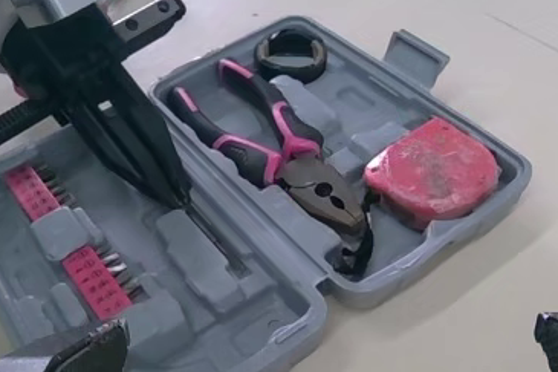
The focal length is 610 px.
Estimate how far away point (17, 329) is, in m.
0.27
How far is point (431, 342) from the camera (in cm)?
26.5
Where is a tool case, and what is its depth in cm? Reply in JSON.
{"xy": [217, 331], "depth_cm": 26.6}
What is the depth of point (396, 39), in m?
0.35
